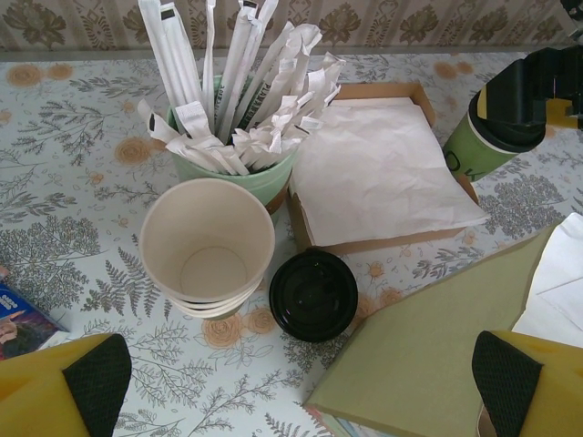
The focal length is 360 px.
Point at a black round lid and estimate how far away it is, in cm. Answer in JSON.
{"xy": [312, 289], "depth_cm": 37.1}
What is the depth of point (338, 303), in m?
0.372
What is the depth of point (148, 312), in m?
0.356
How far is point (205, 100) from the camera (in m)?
0.291
